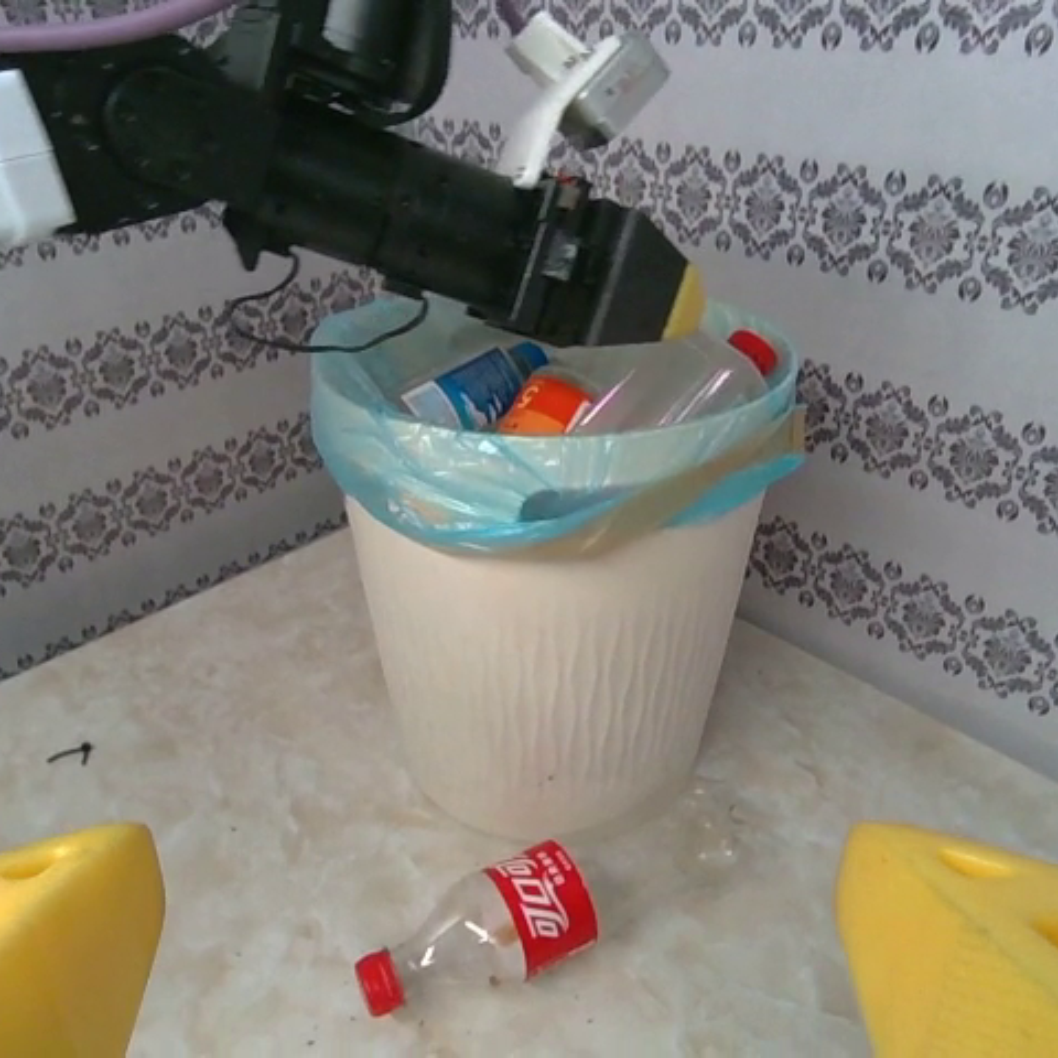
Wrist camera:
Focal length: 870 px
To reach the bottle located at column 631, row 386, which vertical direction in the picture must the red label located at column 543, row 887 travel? Up.
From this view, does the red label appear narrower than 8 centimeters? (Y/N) Y.
